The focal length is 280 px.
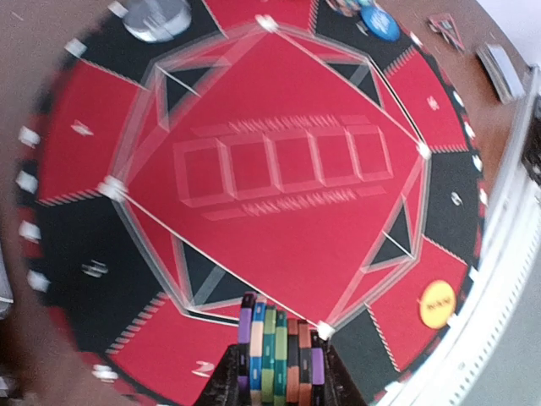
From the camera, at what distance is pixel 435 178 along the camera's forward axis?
26.5 centimetres

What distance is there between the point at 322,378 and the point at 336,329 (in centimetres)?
17.5

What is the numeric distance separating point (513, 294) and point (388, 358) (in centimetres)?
22.3

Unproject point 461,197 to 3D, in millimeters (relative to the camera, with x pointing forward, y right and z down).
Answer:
(272, 202, -15)

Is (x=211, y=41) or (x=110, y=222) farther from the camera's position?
(x=211, y=41)

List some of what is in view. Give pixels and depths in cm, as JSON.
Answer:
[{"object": "round red-and-black mat", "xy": [279, 220], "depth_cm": 22.4}]

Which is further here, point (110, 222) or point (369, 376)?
point (369, 376)

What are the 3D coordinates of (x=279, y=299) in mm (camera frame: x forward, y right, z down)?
(218, 1, 70)

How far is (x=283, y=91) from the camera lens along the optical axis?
23.4cm

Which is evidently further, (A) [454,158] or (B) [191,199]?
(A) [454,158]

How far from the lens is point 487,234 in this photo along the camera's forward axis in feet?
0.924

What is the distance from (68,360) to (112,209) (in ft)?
0.458

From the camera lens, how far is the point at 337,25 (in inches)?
10.07

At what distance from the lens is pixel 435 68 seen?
284mm

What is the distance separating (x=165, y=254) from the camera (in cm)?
20.2

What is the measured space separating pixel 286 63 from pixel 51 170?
227 millimetres

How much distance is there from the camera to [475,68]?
310mm

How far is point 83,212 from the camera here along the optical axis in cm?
18.9
